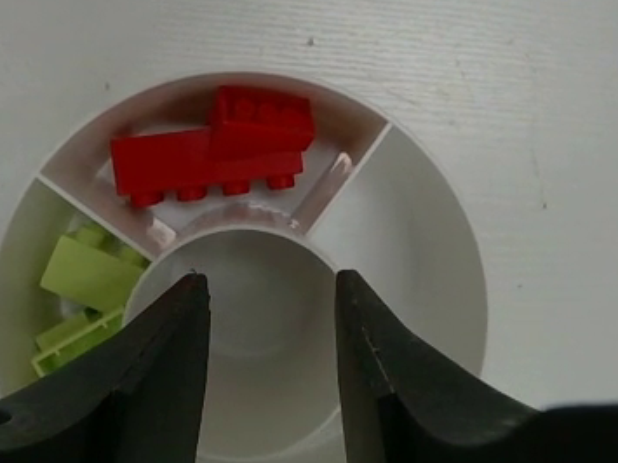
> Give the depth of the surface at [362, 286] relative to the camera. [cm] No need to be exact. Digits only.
13
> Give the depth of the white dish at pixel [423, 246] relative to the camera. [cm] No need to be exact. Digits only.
21
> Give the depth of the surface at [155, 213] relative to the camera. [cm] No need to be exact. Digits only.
24
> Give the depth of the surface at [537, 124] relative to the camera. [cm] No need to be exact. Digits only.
30
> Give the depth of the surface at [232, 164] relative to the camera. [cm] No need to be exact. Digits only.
23
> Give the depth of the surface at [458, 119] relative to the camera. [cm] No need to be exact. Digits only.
30
